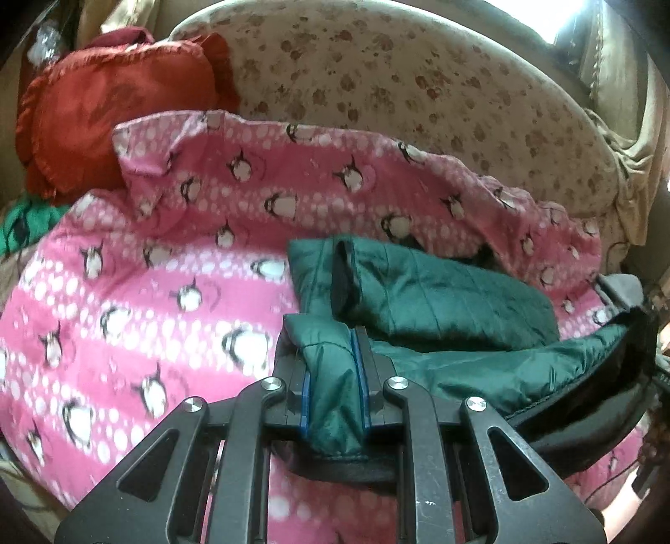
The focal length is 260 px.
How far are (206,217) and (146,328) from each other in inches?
8.53

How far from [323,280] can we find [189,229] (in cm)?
26.1

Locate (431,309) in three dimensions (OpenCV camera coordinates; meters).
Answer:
(0.108, 0.038, 0.264)

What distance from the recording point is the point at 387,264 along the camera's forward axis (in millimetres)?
296

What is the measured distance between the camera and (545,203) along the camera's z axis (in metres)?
0.41

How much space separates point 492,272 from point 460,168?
0.18 meters

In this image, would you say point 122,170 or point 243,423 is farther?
point 122,170

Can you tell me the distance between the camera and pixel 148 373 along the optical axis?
0.21 metres

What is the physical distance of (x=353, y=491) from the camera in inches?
6.13

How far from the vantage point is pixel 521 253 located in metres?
0.41

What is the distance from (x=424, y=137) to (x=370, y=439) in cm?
45.3

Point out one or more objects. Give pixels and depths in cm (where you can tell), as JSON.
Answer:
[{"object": "pink penguin-print blanket", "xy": [138, 272], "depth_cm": 30.8}, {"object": "red ruffled cushion", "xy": [109, 113]}, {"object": "floral mattress", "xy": [398, 84], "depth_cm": 35.2}, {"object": "dark green quilted jacket", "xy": [440, 301], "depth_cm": 27.5}]

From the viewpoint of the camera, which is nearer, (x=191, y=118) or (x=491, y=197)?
(x=191, y=118)

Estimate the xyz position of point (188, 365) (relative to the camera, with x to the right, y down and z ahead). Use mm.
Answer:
(-147, 93, 225)

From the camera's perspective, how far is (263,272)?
35.1 centimetres

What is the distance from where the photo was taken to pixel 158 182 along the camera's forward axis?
319mm

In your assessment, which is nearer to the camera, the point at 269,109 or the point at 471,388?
the point at 471,388

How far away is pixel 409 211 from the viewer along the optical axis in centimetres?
40.4
